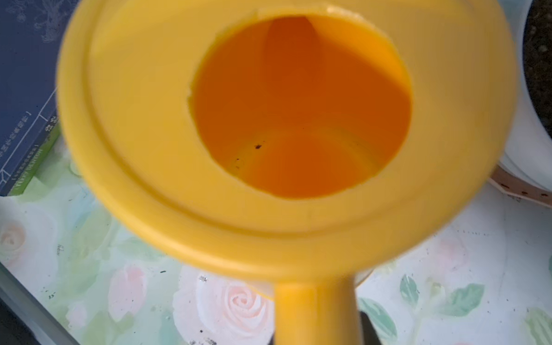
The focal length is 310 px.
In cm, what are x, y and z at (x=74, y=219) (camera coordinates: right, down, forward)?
(-17.3, 3.6, 30.1)

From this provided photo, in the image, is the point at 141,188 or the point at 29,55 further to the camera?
the point at 29,55

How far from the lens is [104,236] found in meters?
0.29

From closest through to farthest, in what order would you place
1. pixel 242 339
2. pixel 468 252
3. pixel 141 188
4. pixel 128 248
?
pixel 141 188 < pixel 468 252 < pixel 242 339 < pixel 128 248

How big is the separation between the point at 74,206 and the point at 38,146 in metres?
0.06

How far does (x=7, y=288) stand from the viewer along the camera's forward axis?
0.31m

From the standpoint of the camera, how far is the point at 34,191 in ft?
1.02

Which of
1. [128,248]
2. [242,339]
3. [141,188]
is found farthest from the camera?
[128,248]

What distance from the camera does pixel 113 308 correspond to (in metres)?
0.29

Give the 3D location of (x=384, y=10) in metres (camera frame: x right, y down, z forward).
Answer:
(0.022, -0.031, 0.059)

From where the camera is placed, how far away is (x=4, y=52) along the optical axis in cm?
27.6

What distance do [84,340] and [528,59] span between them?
371 mm

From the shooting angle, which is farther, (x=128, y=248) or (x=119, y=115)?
(x=128, y=248)

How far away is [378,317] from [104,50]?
0.24 m

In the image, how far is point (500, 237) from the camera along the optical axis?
0.733 feet

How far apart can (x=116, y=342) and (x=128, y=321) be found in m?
0.02

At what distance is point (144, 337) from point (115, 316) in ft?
0.10

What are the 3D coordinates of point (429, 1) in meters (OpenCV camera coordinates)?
(0.032, -0.033, 0.058)

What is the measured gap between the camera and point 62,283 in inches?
11.82

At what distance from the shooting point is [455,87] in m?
0.06

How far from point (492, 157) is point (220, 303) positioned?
0.25m

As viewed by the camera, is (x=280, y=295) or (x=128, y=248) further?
(x=128, y=248)

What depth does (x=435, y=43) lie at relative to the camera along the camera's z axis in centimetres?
5.7
